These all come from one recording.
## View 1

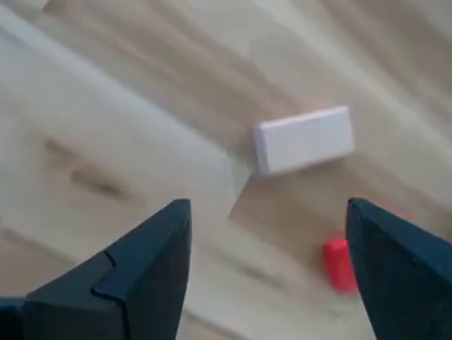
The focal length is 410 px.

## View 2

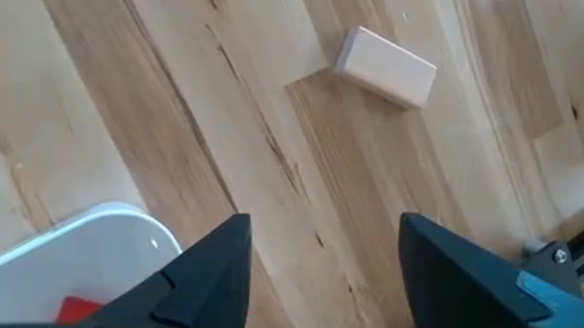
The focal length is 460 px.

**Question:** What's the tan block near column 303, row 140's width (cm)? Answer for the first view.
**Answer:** about 3.2 cm

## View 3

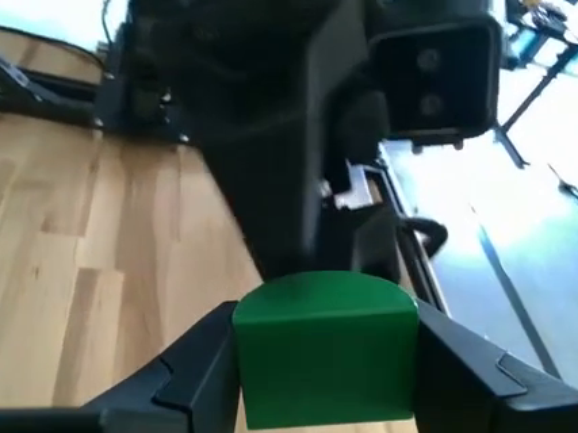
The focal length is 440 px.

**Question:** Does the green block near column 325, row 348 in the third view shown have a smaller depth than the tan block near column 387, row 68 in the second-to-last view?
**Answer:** yes

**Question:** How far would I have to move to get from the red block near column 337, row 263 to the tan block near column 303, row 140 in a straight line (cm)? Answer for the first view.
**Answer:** about 8.0 cm

